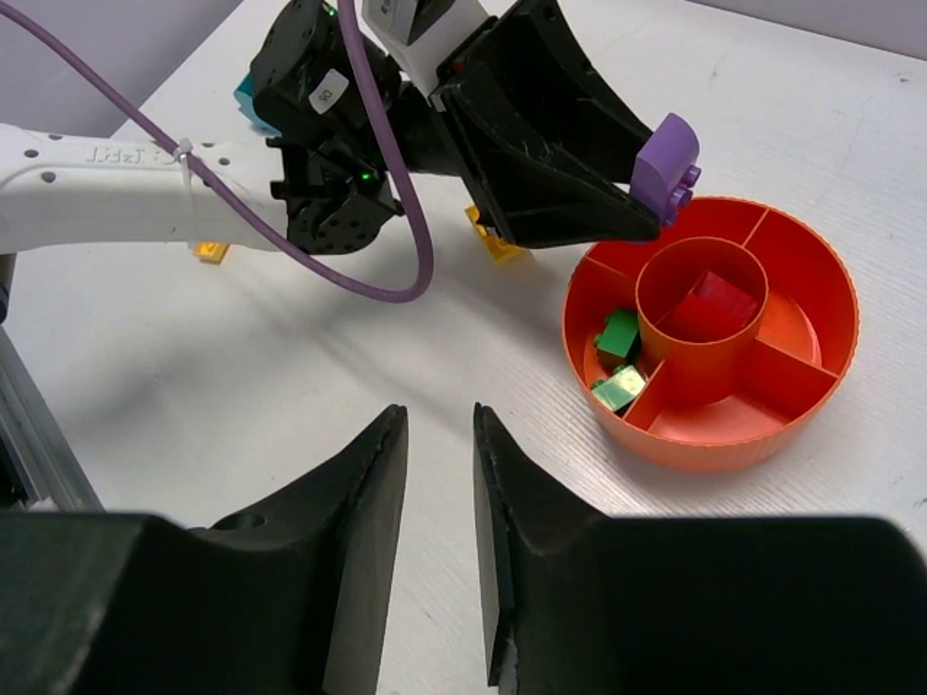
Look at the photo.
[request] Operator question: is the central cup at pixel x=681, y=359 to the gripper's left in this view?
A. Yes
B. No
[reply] B
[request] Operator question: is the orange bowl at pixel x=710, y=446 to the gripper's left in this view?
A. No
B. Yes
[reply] A
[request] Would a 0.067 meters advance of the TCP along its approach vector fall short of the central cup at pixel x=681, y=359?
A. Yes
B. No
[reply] A
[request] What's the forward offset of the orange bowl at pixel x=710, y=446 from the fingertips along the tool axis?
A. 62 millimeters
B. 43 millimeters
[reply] A
